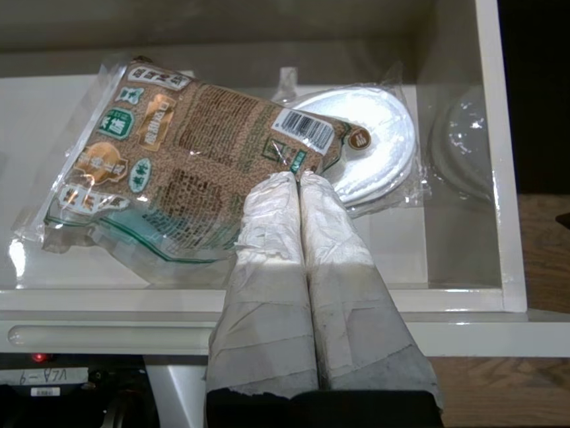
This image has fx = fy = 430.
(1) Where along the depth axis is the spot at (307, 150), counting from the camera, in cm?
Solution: 33.6 cm.
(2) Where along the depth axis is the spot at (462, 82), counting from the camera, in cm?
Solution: 32.3 cm.
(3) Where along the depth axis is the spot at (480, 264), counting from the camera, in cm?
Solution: 29.9 cm.
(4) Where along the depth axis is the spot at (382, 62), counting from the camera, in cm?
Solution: 43.4 cm.
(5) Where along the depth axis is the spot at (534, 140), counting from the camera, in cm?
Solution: 84.9 cm.
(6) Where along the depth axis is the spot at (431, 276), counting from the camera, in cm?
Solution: 39.6 cm.
